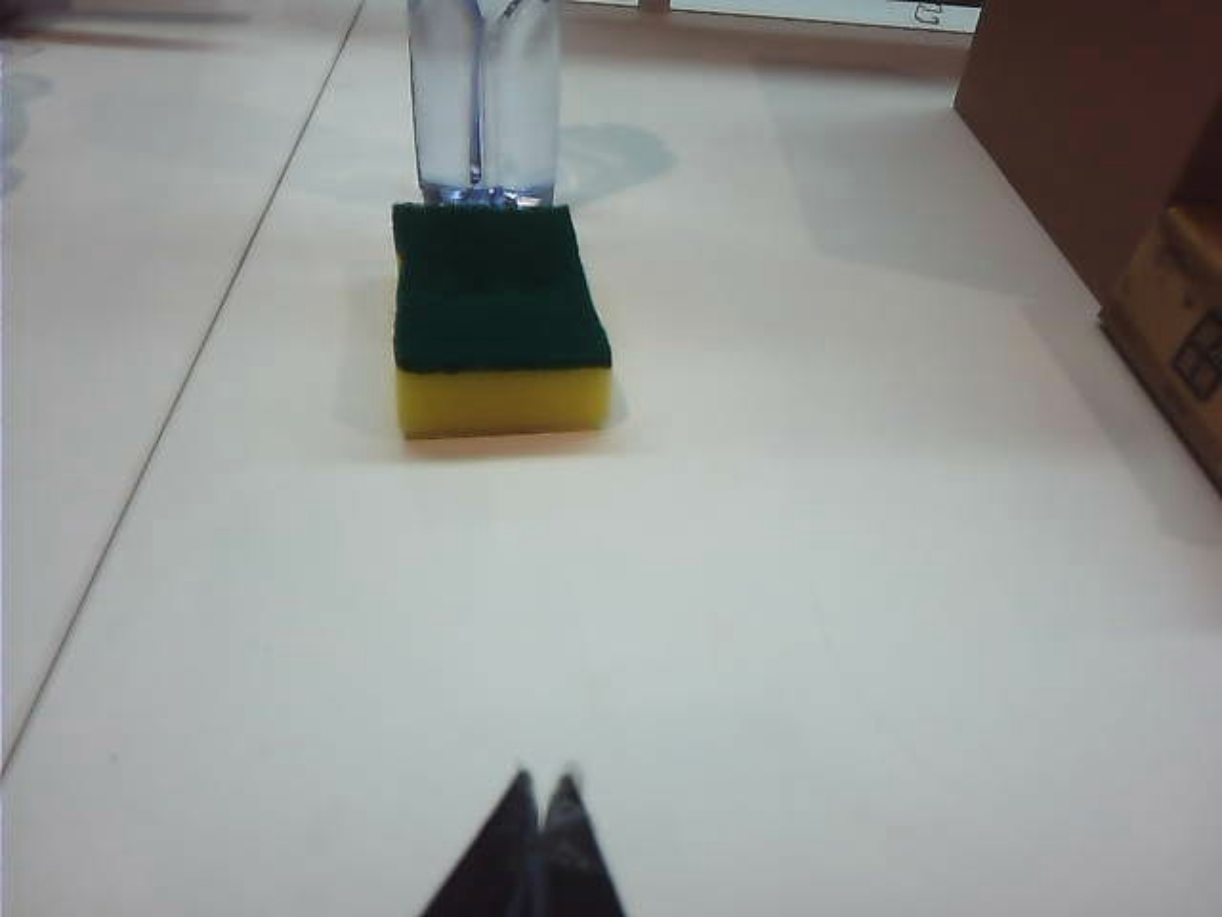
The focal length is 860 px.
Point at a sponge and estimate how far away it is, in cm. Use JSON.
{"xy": [503, 352], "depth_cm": 28.2}
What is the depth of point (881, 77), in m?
0.58
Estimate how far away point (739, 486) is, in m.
0.29
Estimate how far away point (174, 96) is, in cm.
46.2
